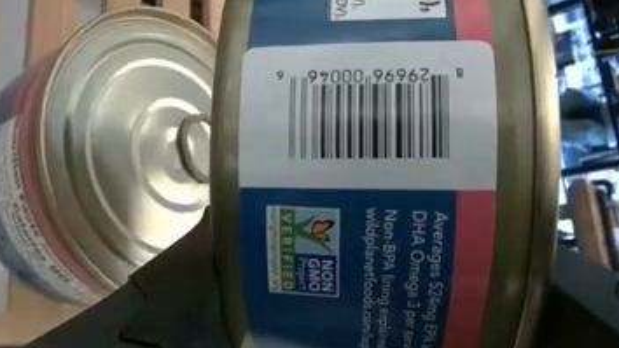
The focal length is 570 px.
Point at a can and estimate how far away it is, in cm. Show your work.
Pixel: (387, 149)
Endpoints: (215, 160), (558, 160)
Size in the image = 558 − 215 = 343 px
Actual size ≈ 4.4 cm
Depth = focal length × actual size / size in the image = 570 × 4.4 / 343 = 7.3 cm
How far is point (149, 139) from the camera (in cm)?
14.2
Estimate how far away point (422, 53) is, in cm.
7.4
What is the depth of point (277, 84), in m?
0.075
